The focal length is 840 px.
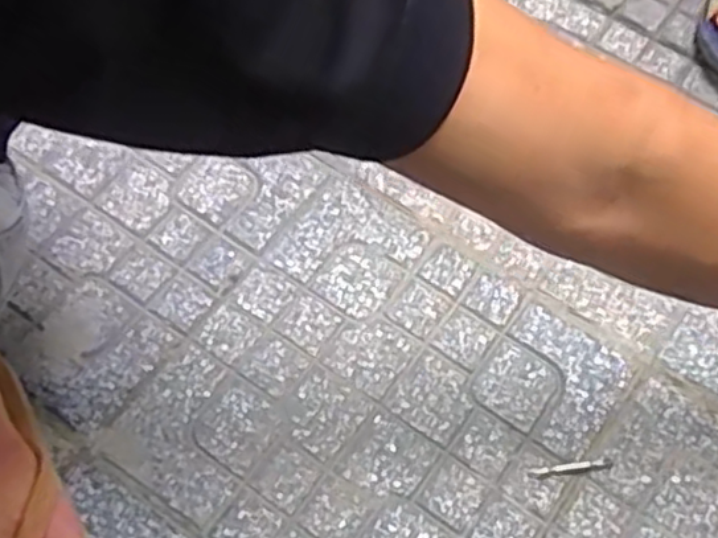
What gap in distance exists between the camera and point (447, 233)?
691 millimetres

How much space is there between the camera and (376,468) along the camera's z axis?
0.604 m

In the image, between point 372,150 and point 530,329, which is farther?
point 530,329

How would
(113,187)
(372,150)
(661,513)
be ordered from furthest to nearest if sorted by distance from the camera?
(113,187)
(661,513)
(372,150)

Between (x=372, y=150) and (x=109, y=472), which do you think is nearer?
(x=372, y=150)

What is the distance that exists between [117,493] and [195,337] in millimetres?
127

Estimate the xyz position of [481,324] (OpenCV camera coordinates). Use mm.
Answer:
(97, 44, 655)

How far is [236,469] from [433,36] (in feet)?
1.424

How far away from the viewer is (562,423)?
2.024 ft

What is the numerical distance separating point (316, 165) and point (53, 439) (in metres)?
0.304

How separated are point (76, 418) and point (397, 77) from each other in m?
0.469

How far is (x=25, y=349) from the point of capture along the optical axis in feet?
2.113

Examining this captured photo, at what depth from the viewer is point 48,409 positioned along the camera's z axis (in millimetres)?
623

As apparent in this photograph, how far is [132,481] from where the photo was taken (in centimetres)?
60.1

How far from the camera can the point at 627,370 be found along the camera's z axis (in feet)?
2.085

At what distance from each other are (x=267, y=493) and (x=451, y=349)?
17.5 cm

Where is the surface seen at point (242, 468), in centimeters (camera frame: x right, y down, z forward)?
(-8.4, 14.4, 60.5)

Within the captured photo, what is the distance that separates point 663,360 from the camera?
0.641 metres

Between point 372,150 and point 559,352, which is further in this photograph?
point 559,352

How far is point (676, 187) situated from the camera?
32.0cm

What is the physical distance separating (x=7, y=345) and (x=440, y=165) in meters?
0.479

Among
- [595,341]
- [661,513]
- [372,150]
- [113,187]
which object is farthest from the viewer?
[113,187]

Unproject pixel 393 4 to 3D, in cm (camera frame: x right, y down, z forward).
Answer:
(1.0, -7.3, 23.3)
